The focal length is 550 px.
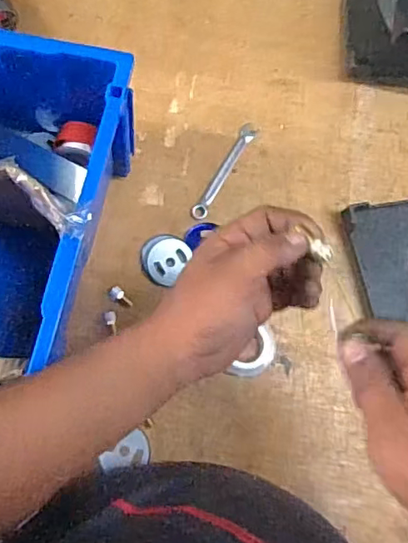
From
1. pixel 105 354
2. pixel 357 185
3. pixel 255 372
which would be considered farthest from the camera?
pixel 357 185

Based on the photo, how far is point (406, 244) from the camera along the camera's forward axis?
625 millimetres

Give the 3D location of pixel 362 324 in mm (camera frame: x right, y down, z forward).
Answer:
(104, 33, 397)

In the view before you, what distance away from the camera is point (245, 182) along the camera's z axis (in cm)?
64.8

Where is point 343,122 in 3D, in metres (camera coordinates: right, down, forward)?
(0.165, -0.184, 0.679)

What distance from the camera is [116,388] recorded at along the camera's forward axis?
0.362 meters

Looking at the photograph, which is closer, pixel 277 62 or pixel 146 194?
pixel 146 194

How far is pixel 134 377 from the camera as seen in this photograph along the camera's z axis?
0.362 metres

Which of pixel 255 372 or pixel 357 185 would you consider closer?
pixel 255 372

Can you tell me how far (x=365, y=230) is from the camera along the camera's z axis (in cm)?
61.7

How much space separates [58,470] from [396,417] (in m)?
0.206

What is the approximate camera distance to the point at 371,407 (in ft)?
1.166

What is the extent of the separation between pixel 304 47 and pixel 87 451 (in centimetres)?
56.7

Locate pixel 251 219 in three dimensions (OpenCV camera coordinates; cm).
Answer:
(3.1, -3.8, 38.6)

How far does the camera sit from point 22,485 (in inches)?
13.37

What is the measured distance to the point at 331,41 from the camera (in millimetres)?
707

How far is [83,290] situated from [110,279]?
31 millimetres

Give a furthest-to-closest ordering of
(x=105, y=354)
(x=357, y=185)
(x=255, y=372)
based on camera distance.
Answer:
(x=357, y=185), (x=255, y=372), (x=105, y=354)

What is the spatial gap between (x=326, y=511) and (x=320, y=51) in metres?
0.526

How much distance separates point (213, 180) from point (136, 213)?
0.097 metres

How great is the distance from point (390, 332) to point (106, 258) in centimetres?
32.8

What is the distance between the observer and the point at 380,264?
0.618 m
